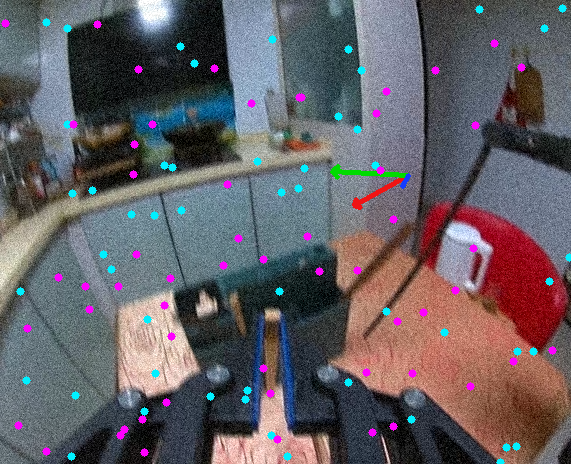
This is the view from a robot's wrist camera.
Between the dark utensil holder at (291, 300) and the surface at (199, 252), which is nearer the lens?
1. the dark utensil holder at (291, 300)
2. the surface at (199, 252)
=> 1
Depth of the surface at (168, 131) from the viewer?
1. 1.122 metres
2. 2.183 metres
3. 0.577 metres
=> 1
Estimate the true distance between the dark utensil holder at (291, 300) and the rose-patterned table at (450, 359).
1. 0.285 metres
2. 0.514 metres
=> 1
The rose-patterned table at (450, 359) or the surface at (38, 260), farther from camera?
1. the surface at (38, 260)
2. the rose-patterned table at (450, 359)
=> 1
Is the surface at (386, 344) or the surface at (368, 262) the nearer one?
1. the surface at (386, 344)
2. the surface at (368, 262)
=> 1
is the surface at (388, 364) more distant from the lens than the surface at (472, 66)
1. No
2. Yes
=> 1
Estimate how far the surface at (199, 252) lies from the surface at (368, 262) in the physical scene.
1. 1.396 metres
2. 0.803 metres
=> 2
